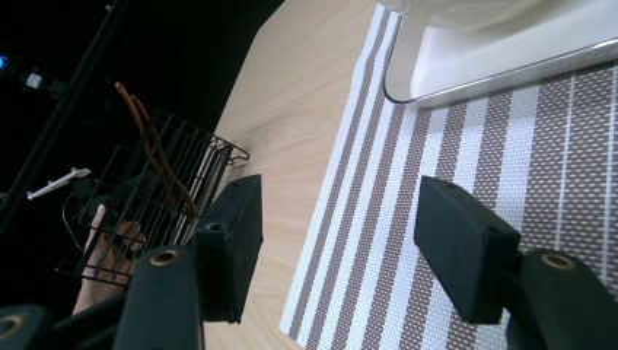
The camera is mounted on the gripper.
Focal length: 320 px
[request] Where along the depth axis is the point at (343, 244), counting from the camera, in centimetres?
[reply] I'd say 20.8cm.
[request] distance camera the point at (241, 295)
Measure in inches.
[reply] Estimated at 3.2in.
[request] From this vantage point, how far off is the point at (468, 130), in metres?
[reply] That's 0.163m.
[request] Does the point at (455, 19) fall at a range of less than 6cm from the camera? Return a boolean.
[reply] false
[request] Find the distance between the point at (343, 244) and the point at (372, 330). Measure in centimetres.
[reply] Around 5.8cm, point to point.
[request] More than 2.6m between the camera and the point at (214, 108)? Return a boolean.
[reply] false
